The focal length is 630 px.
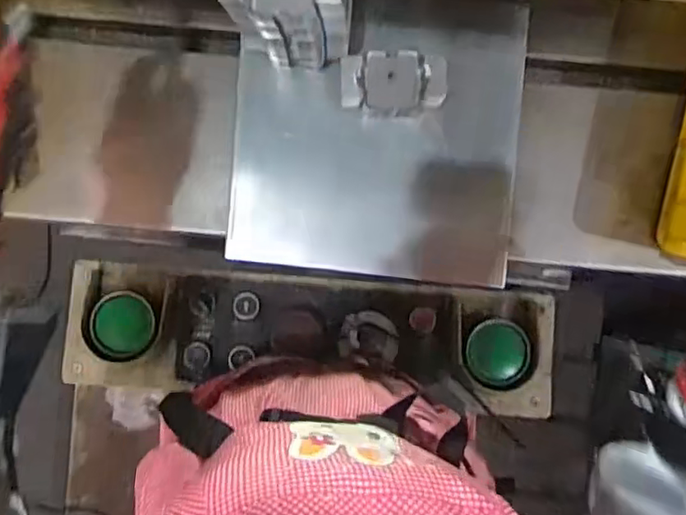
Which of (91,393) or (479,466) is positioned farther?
(91,393)

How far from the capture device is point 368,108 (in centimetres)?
57.0

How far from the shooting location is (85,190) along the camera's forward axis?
1.951 ft

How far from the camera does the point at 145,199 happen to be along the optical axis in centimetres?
59.4

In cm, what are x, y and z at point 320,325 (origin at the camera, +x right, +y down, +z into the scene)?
(-2.5, 7.8, 71.4)

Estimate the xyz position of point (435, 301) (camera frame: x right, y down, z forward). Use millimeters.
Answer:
(106, 50, 725)

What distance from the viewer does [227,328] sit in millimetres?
721

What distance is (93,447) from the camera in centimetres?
145.2

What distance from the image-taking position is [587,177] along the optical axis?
23.86 inches

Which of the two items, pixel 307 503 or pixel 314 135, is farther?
pixel 314 135

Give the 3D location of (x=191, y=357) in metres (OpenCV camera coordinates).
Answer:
(-0.171, 0.114, 0.703)

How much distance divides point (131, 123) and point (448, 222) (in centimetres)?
31.4

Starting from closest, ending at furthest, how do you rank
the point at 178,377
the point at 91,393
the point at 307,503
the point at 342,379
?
the point at 307,503
the point at 342,379
the point at 178,377
the point at 91,393

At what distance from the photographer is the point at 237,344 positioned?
0.714 m

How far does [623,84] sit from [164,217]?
1.471 feet

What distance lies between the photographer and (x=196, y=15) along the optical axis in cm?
60.6

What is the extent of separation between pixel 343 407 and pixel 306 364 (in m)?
0.100

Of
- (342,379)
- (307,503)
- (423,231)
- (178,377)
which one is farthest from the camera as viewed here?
(178,377)

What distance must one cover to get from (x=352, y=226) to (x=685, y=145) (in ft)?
1.037

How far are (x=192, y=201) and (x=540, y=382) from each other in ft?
1.467

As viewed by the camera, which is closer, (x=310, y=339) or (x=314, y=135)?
(x=314, y=135)

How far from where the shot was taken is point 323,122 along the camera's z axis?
0.595 metres

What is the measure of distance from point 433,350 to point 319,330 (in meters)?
0.133
